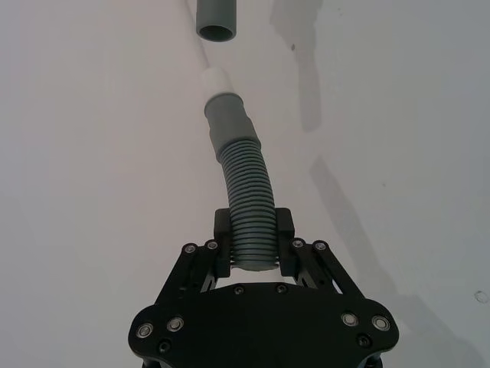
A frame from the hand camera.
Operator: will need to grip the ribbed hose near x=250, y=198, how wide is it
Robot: 24 millimeters
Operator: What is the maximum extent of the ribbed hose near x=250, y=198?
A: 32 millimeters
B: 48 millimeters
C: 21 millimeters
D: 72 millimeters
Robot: D
